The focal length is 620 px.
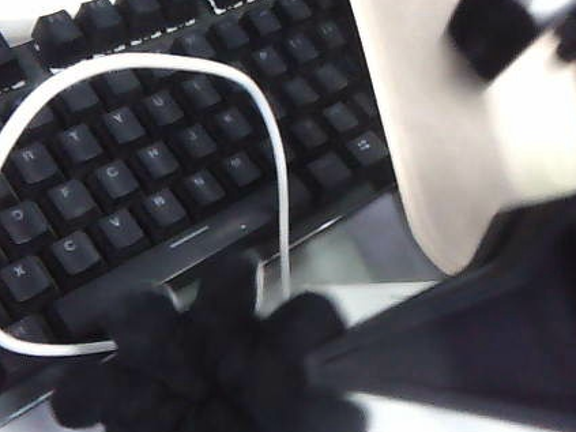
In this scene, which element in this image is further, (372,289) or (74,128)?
(372,289)

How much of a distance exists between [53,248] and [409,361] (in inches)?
5.07

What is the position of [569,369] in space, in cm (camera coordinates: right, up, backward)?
(6.7, -3.7, -15.1)

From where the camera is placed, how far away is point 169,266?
0.228 m

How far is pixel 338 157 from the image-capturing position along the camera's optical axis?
0.897ft

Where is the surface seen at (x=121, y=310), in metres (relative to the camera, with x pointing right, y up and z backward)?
(-0.047, -0.027, -0.173)

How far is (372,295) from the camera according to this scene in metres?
0.255

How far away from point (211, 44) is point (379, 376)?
0.566 feet

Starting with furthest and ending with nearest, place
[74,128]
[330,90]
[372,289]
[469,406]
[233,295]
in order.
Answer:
[330,90] > [372,289] > [74,128] > [233,295] > [469,406]

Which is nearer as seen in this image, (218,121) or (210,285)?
(210,285)

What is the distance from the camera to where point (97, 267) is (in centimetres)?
21.9

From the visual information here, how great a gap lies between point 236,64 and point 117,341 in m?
0.147

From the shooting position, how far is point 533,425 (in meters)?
0.149

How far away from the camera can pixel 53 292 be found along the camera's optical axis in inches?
8.30

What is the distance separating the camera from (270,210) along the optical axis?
25.1 cm

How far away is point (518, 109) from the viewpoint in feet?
0.834

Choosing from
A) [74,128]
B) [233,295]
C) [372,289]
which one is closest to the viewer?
[233,295]

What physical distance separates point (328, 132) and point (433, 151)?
0.151 ft

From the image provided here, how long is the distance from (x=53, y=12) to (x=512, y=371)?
8.52 inches

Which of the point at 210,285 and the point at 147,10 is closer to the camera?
the point at 210,285

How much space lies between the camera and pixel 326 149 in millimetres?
276

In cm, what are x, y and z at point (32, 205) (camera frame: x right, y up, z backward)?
(-9.2, 0.4, -21.8)

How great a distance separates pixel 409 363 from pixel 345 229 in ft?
0.474
